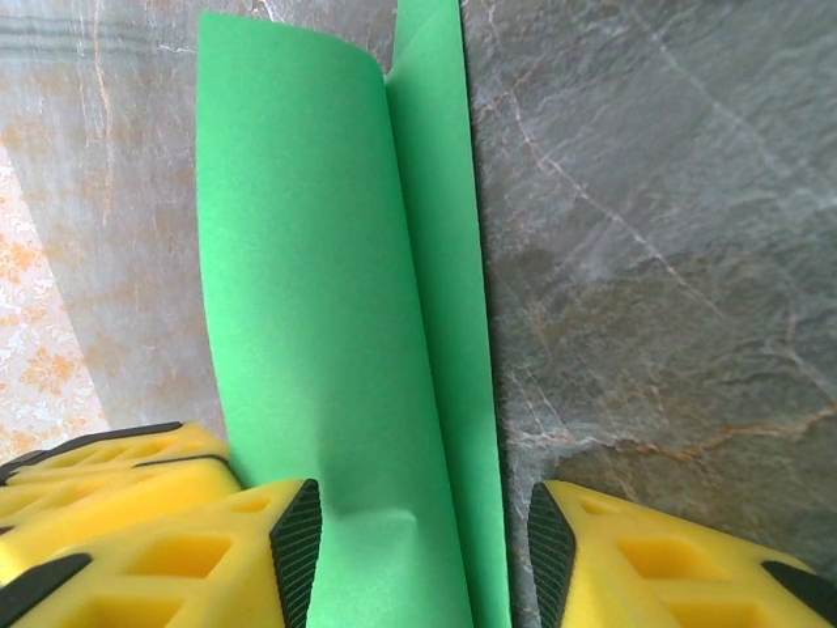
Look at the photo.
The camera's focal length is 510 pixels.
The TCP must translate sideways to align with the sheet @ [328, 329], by 1.6 centimetres to the left.
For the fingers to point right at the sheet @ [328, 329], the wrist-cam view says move up.
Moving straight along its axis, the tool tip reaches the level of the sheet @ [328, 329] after 0.7 centimetres.
